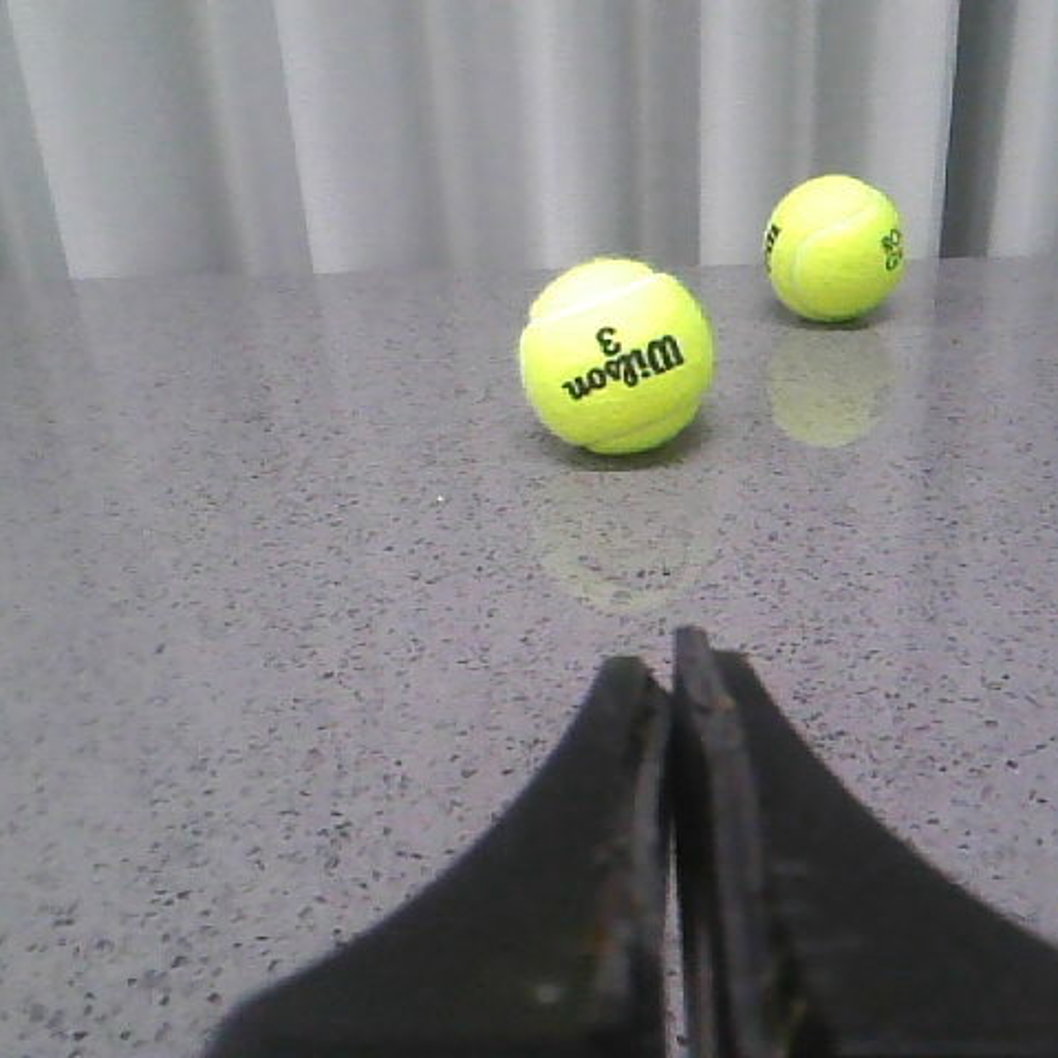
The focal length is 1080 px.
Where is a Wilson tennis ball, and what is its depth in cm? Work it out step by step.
Location: (834, 252)
Edge pixels: (833, 175), (833, 320)
Span in pixels = 320 - 175 = 145 px
Real span ≈ 6.9 cm
Distance = focal length * real span / span in pixels = 1080 * 6.9 / 145 = 51.4 cm
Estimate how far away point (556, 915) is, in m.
0.070
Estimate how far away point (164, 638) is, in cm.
29.3
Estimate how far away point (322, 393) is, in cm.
47.0
